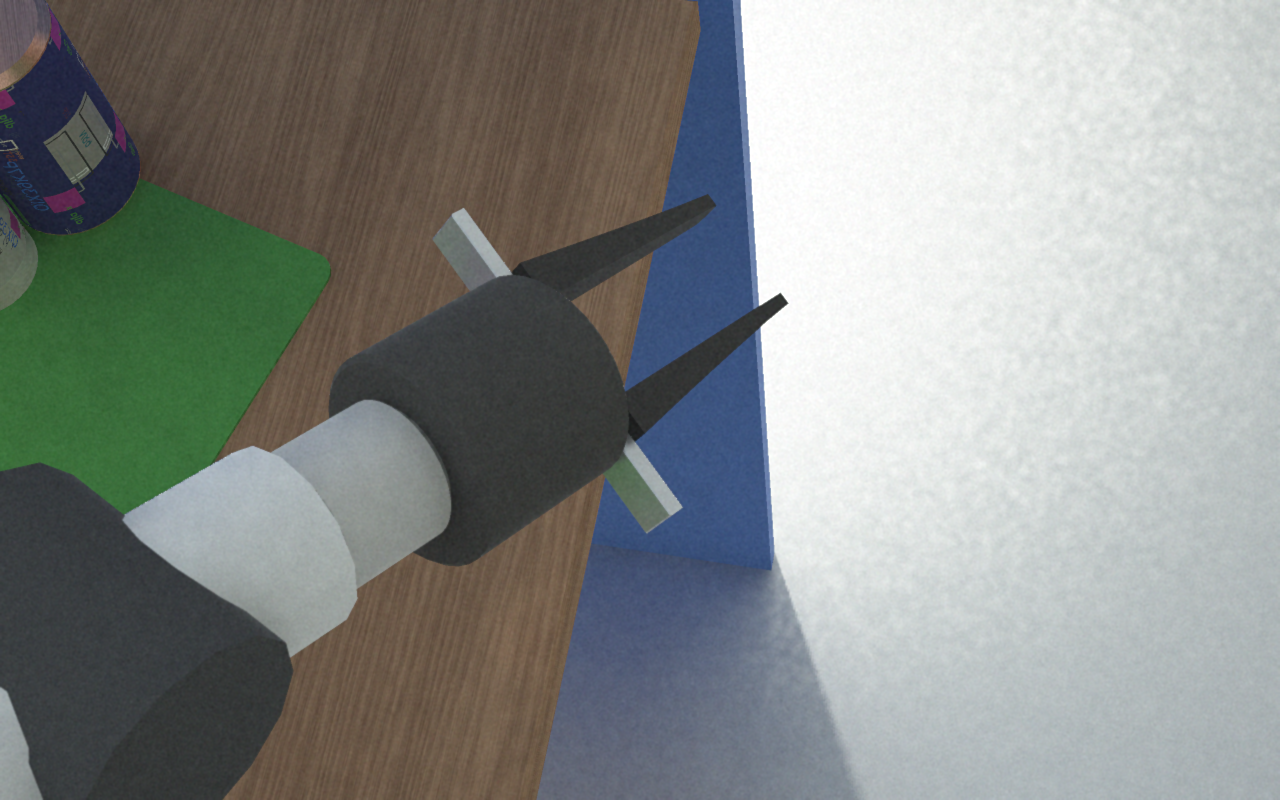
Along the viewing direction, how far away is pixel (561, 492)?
54.3 centimeters.

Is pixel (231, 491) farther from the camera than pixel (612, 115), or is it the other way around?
Pixel (612, 115).

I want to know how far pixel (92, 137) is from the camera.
82.1 centimeters.

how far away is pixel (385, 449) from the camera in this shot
50.6 centimeters.

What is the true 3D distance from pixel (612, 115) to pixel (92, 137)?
24.3 centimeters.

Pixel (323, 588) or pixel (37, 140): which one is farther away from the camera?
Pixel (37, 140).

